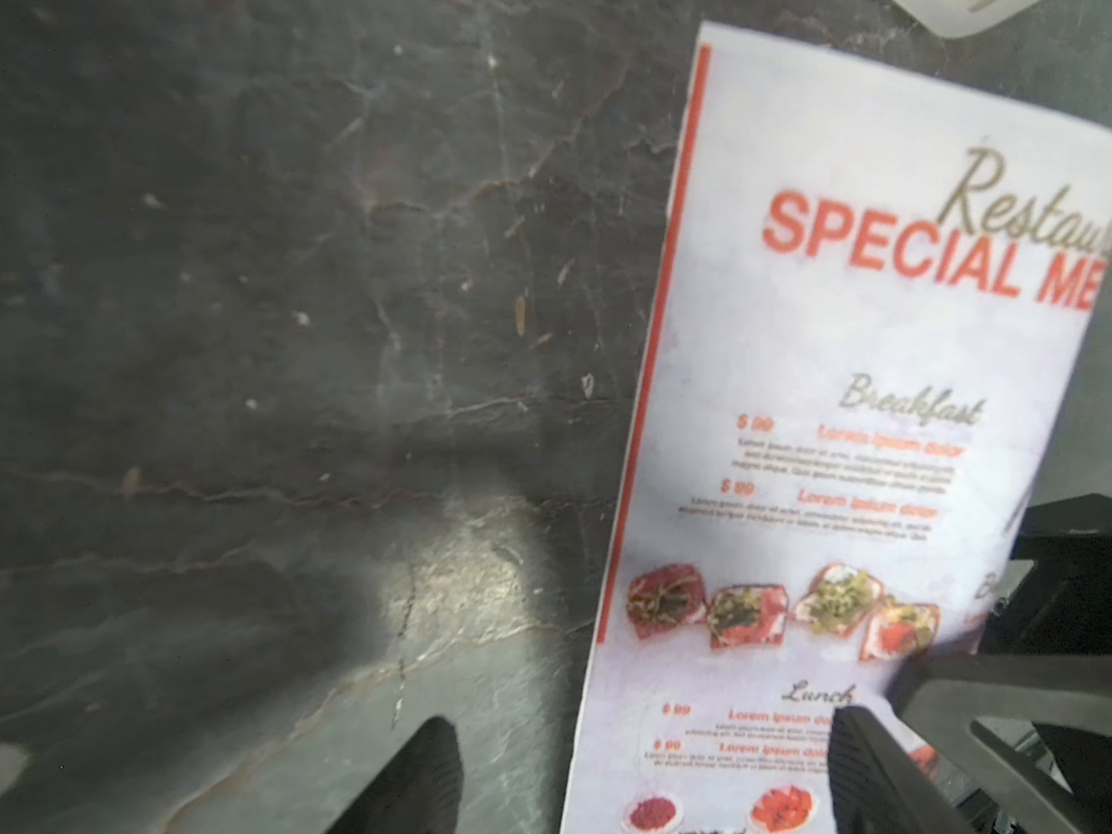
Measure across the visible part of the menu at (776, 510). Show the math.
Real size: about 9.0 cm
Edges: (622, 483), (1008, 552)
Apparent size = sqrt((1008 - 622)^2 + (552 - 483)^2) = 392 px
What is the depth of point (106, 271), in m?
0.076
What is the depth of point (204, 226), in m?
0.081
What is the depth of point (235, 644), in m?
0.095
